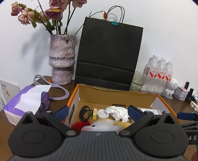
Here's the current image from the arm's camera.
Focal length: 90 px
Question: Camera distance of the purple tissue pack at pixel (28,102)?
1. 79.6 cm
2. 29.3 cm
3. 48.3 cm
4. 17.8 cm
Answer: 4

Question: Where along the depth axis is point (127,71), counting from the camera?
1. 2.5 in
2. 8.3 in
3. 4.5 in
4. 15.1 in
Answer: 4

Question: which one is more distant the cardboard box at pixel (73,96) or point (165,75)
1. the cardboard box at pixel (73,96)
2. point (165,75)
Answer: 2

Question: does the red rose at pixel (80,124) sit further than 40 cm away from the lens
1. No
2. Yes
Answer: 1

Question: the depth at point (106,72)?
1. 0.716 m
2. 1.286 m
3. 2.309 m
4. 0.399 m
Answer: 4

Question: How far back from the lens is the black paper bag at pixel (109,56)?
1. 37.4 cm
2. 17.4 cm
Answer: 1

